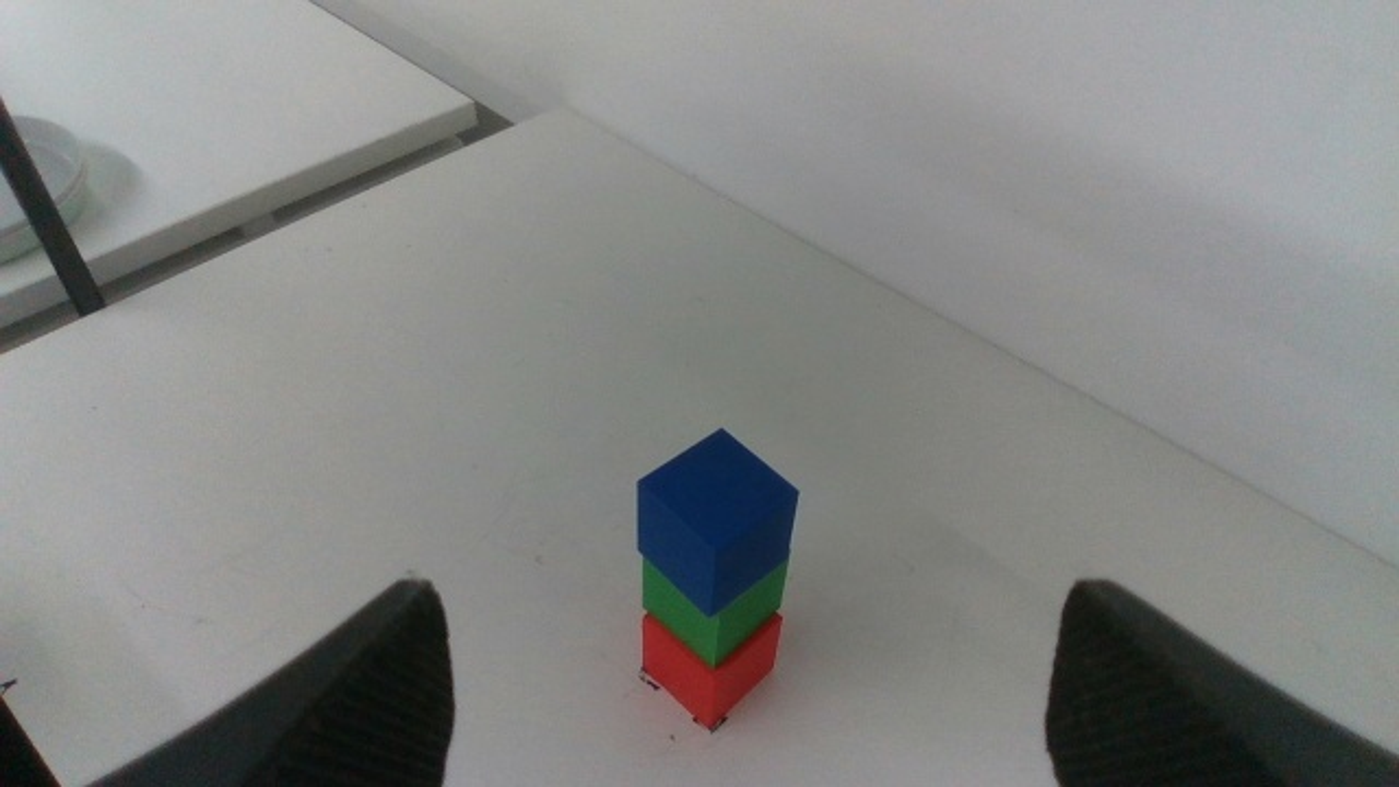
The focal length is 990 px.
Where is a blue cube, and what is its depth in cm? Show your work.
Position in the image: (715, 501)
Edge pixels: (664, 466), (769, 571)
Size in the image = √((769 - 664)² + (571 - 466)²) = 148 px
Real size ≈ 6.7 cm
Distance = focal length × real size / size in the image = 990 × 6.7 / 148 = 44.8 cm
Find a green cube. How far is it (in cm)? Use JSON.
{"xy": [715, 632], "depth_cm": 44.4}
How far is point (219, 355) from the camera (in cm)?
66.2
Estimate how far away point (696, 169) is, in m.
0.848
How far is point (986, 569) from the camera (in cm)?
58.0
